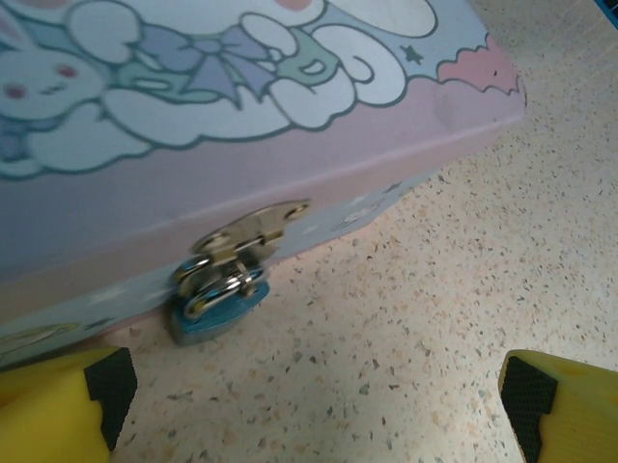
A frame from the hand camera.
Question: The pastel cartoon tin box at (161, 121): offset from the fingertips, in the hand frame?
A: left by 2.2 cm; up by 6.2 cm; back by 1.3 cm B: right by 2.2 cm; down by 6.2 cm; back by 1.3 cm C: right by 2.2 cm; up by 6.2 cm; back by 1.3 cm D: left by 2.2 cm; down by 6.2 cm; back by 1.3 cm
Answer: A

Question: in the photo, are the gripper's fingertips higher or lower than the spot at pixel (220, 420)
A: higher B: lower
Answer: A

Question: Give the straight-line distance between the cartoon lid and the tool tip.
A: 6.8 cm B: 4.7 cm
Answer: A

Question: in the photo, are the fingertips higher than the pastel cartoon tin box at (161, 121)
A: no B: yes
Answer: A

